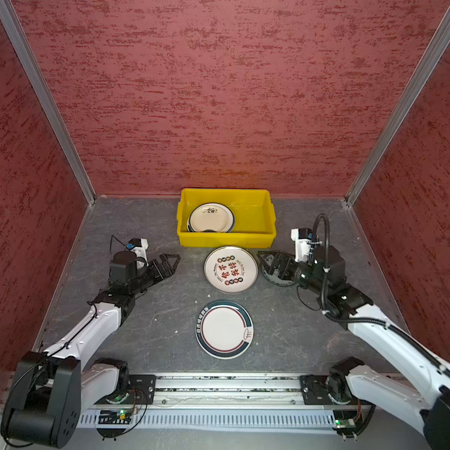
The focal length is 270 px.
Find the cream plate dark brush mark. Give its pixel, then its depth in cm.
(205, 217), 111.2 cm
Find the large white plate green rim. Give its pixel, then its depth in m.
(226, 330), 0.856 m
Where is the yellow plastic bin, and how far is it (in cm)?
(255, 216), 115.0 cm
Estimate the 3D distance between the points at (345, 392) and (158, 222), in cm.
84.8
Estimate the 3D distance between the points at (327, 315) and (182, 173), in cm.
81.8
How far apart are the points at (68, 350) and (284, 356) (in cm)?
61.7
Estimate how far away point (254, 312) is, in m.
0.903
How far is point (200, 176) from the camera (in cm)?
118.8
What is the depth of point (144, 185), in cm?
124.4
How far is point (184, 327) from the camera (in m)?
0.869
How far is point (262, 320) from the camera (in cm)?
88.5
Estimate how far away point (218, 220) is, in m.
1.095
